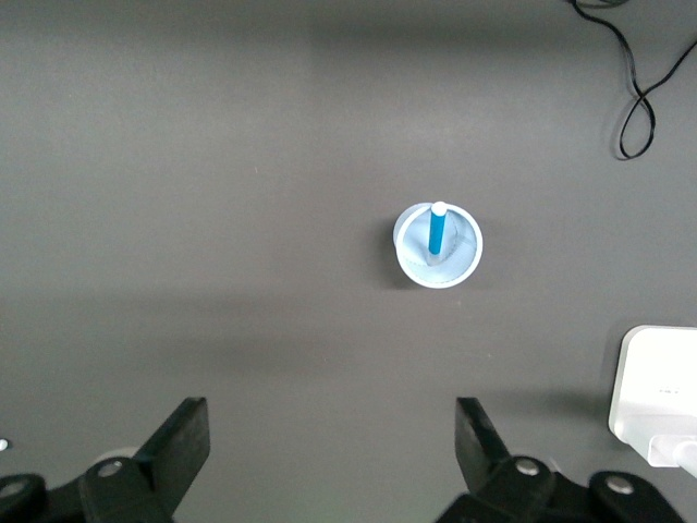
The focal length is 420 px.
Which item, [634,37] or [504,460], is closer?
[504,460]

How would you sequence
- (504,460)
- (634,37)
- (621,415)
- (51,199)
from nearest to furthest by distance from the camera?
(504,460) < (634,37) < (51,199) < (621,415)

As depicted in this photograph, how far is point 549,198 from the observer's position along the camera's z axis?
52.7cm

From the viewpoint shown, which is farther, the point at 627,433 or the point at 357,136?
the point at 627,433

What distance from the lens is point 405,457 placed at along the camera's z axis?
1.956 feet

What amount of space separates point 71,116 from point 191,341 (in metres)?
0.318

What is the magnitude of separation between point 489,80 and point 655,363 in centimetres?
42.8

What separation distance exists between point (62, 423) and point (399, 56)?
0.670m

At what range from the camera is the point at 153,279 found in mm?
550

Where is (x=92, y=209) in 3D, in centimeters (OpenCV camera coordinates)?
(-33.1, -6.8, 53.4)

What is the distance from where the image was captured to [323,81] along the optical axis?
50.3 cm

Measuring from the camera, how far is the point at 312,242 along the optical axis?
0.539 metres

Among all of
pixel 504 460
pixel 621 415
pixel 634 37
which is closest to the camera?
pixel 504 460

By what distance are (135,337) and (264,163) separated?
0.292 meters

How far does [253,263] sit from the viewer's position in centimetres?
54.5

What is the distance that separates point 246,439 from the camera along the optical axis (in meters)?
0.593

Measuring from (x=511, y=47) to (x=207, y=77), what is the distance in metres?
0.364

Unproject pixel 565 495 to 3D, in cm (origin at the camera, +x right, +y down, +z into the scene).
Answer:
(5.1, 5.6, 10.0)

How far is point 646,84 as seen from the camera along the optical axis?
1.642 ft

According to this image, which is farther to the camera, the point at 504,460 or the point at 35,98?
the point at 35,98

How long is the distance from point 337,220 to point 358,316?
0.129m

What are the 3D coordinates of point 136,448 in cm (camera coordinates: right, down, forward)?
(-30.7, 26.5, 59.7)

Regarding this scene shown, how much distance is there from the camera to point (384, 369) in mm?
571
